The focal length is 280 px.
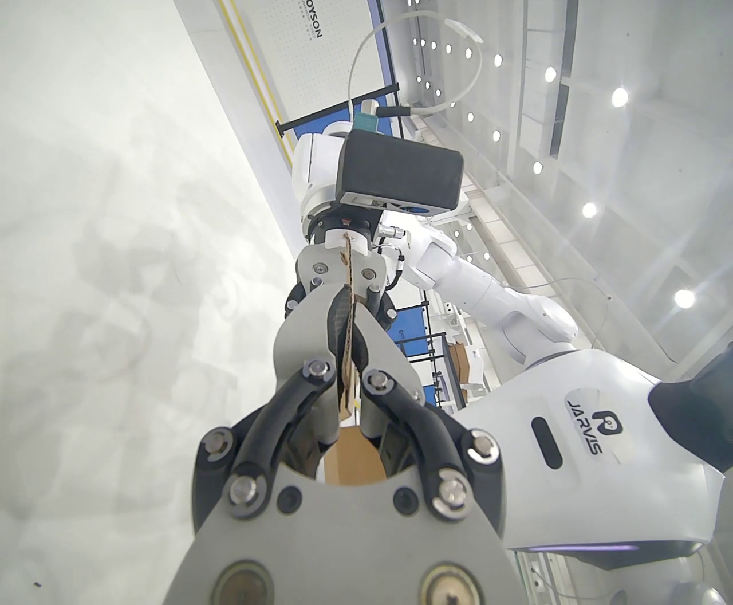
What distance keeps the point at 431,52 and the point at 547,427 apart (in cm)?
749.4

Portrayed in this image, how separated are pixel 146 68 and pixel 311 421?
452 mm

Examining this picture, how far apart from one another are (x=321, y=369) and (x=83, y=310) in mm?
225

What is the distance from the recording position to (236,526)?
5.3cm

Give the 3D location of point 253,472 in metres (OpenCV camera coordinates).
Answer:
(-0.022, 0.038, 0.062)

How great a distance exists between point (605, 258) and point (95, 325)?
17.037 ft

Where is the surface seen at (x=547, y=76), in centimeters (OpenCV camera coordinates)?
(280.2, -327.4, 358.5)

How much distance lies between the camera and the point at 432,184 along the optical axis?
141 mm

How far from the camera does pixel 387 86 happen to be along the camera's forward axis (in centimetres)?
244.2

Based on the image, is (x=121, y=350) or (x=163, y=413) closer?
(x=121, y=350)

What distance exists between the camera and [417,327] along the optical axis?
404.9 centimetres

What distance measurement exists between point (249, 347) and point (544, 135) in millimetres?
5566

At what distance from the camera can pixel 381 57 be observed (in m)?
2.29

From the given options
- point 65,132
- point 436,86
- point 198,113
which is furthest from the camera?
point 436,86

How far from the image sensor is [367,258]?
8.81 inches

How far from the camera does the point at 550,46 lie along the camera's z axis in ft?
11.11

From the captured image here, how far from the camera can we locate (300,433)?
8.1 centimetres

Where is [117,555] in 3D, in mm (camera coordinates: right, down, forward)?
(-170, 181, 178)

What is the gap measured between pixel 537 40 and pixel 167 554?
5930 millimetres

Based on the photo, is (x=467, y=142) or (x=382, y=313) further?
(x=467, y=142)

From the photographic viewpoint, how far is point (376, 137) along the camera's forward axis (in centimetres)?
13.5

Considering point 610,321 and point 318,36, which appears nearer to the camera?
point 318,36

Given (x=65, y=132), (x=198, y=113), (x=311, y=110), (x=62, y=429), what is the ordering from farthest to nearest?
(x=311, y=110), (x=198, y=113), (x=65, y=132), (x=62, y=429)
